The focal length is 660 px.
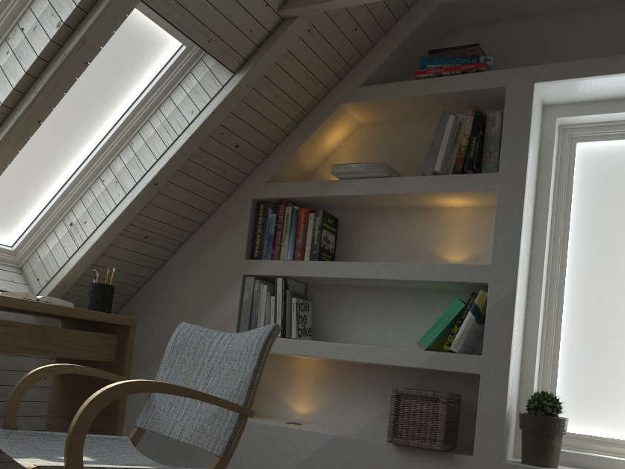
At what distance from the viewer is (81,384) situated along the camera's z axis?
245cm

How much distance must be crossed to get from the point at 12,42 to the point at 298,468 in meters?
1.76

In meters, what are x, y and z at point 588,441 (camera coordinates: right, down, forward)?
(0.99, 0.74, 2.32)

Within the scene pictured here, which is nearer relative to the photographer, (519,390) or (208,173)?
(519,390)

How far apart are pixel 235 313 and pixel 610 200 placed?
5.04 ft

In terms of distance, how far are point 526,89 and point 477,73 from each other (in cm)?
20

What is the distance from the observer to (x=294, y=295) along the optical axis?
2.73 m

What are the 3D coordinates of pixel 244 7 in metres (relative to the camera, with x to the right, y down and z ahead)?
(-0.22, -0.73, 2.24)

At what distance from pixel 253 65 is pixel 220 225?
783mm

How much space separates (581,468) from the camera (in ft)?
7.30

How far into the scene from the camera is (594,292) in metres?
2.50

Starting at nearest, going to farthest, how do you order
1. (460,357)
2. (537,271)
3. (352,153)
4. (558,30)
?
(460,357)
(537,271)
(558,30)
(352,153)

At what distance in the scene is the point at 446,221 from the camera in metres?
2.66

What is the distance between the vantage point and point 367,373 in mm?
2659

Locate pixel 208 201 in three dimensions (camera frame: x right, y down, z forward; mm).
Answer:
(-451, -140, 2867)

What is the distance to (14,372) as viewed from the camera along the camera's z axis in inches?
101

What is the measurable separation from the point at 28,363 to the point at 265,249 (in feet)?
3.57

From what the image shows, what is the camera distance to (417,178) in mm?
2539

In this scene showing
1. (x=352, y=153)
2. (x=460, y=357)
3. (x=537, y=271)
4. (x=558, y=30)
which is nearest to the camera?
(x=460, y=357)

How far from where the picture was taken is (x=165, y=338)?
2922 mm

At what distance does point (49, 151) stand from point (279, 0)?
1.02m

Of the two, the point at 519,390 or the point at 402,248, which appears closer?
the point at 519,390

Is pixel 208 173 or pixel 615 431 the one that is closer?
pixel 615 431
